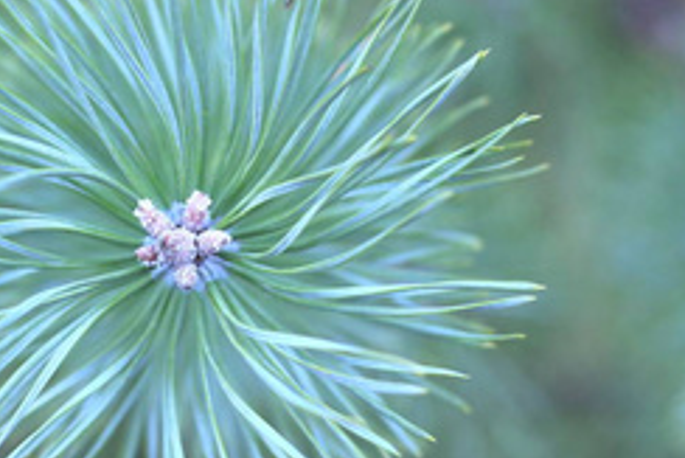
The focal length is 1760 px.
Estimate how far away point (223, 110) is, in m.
0.25
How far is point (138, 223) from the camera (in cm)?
23.9
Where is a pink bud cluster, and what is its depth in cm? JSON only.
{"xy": [183, 240], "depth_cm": 23.3}
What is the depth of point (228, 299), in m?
0.24
